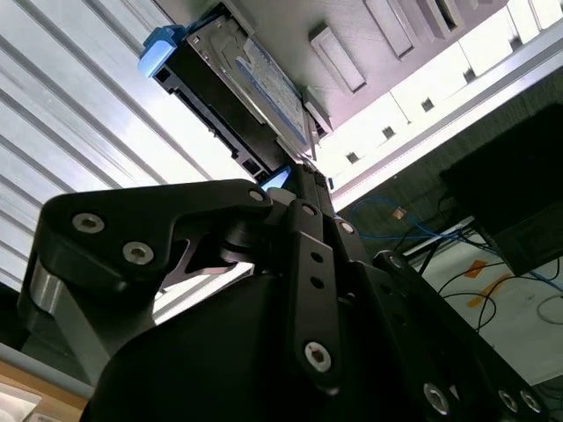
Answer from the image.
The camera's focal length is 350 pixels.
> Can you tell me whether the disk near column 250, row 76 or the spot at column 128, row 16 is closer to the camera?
The disk near column 250, row 76.
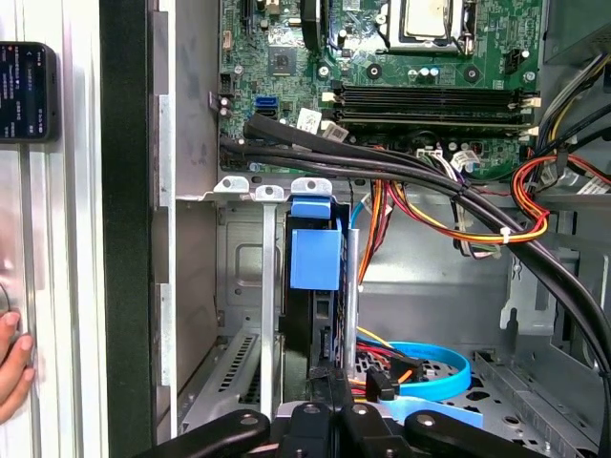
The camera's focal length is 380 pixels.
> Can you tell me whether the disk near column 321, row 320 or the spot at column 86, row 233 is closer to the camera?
The disk near column 321, row 320.
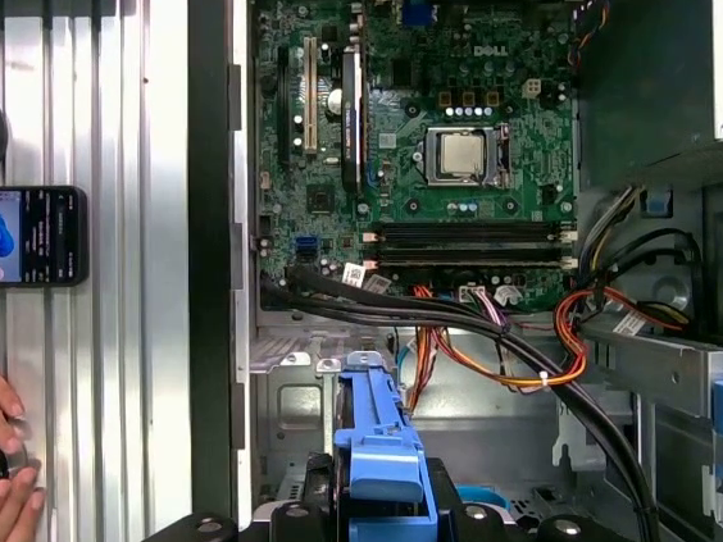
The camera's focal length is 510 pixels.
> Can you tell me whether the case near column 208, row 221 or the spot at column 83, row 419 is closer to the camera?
The case near column 208, row 221.
